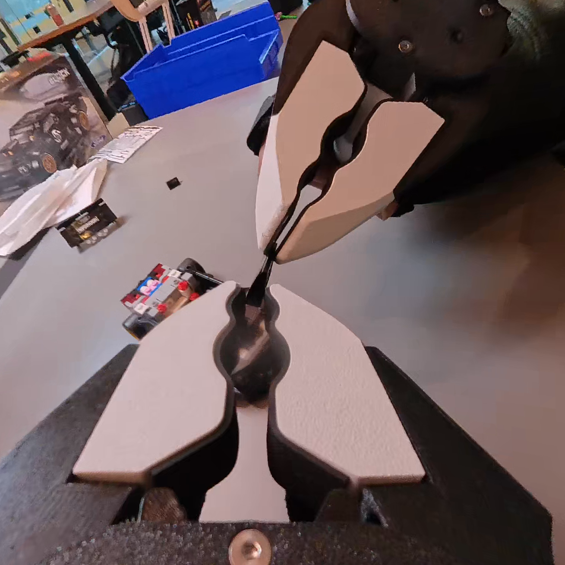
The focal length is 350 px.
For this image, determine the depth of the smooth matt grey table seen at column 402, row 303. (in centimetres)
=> It's roughly 23.8 cm from the lens.
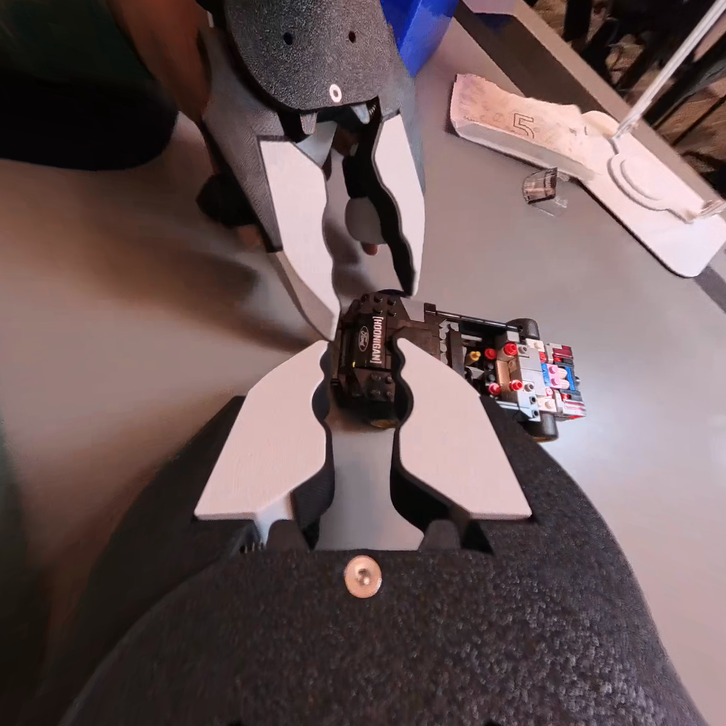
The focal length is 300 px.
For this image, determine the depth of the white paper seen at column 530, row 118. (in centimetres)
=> It's roughly 33.9 cm from the lens.
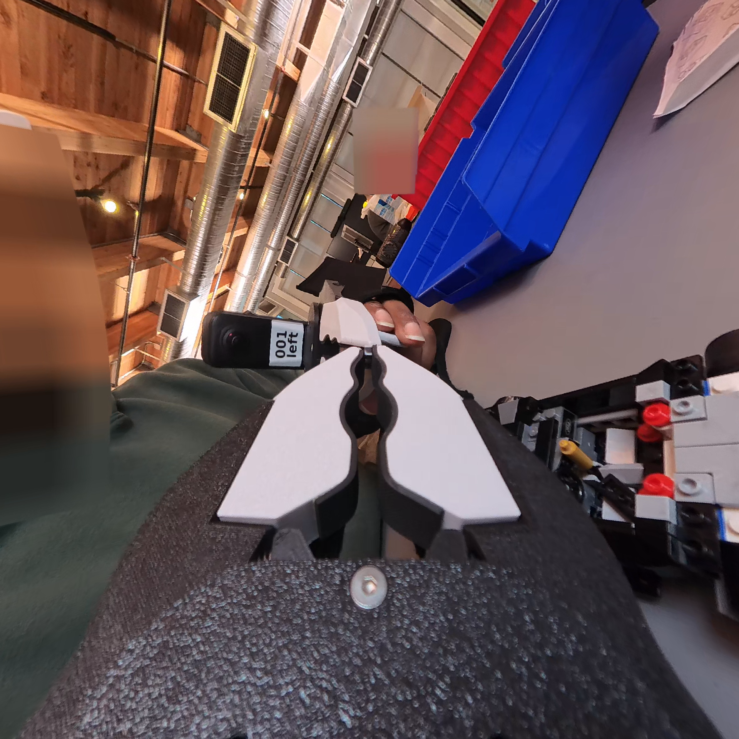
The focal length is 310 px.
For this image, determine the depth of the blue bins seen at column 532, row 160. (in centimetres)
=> It's roughly 26.1 cm from the lens.
